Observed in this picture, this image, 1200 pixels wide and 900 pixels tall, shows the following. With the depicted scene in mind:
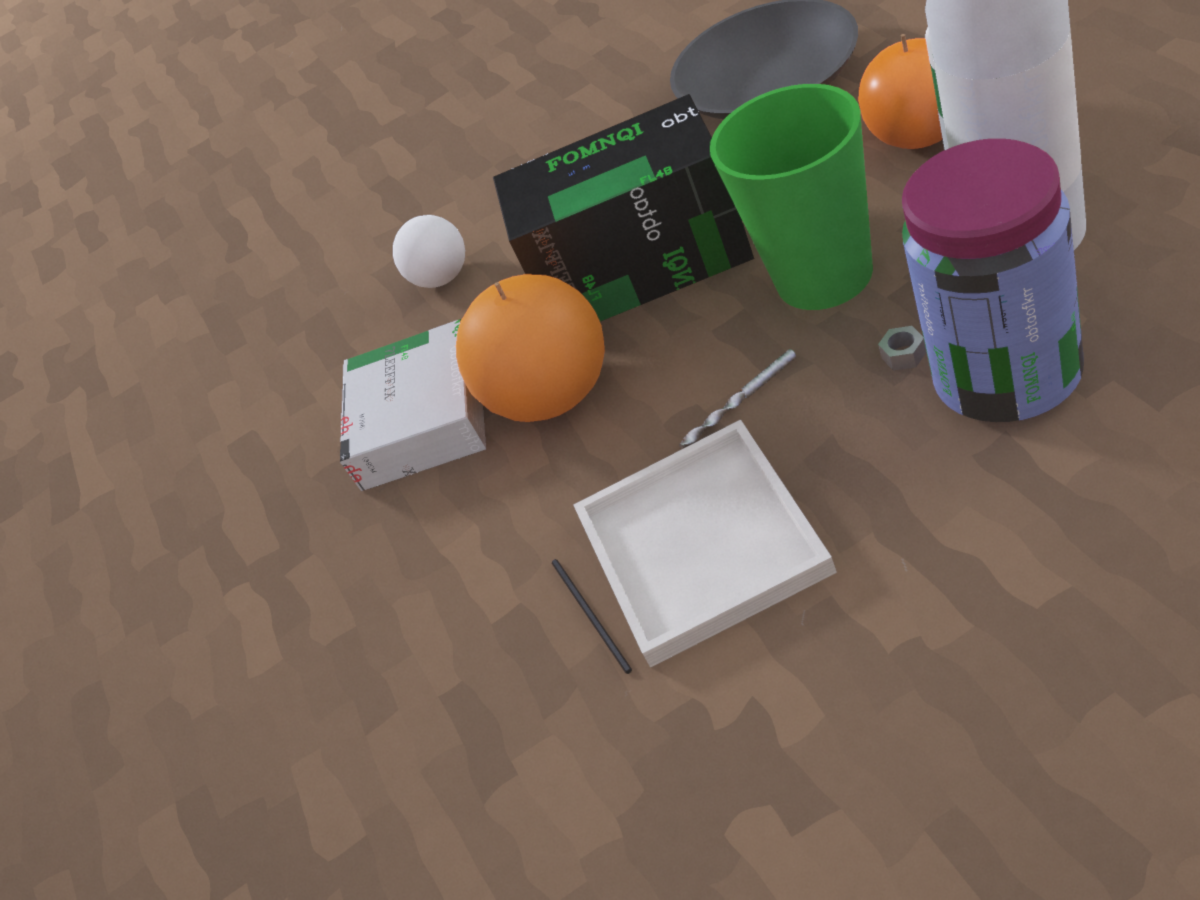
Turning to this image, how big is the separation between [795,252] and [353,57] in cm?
57.0

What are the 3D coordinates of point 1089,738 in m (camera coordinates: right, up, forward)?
(0.182, -0.107, 0.471)

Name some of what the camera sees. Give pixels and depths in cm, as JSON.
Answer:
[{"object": "tray", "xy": [701, 542], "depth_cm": 59.0}, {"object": "nut", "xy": [901, 340], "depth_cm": 63.1}]

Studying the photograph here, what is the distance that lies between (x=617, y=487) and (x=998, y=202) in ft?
0.726

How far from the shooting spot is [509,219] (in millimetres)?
688

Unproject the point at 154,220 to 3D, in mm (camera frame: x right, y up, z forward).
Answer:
(-347, 179, 989)

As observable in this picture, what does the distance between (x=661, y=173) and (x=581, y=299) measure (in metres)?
0.080

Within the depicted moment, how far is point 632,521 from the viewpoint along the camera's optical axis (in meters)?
0.613

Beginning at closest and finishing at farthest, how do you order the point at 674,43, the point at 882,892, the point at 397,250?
1. the point at 882,892
2. the point at 397,250
3. the point at 674,43

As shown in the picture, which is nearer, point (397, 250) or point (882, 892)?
point (882, 892)

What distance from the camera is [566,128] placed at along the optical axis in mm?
876

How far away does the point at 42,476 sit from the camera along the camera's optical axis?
31.90 inches

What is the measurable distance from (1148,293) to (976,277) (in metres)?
0.141

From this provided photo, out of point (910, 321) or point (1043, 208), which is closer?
point (1043, 208)

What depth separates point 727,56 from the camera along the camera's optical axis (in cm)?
85.0

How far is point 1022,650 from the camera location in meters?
0.504

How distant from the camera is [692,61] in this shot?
0.842 metres

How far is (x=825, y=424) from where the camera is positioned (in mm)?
617
